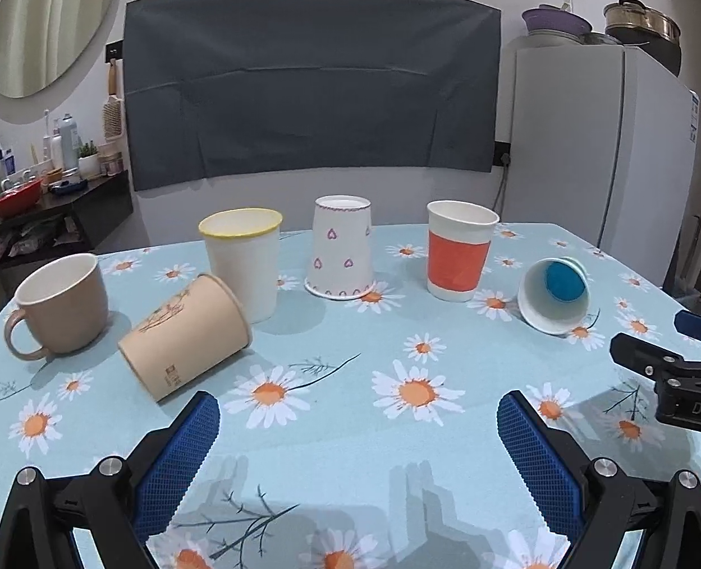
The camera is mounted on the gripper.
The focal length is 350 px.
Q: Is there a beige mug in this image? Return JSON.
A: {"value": true}
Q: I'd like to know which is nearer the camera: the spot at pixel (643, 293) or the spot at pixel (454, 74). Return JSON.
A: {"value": "spot at pixel (643, 293)"}
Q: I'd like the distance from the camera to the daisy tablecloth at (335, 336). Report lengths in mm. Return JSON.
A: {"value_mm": 293}
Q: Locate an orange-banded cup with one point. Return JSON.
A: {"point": [458, 250]}
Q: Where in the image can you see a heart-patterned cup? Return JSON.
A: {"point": [339, 246]}
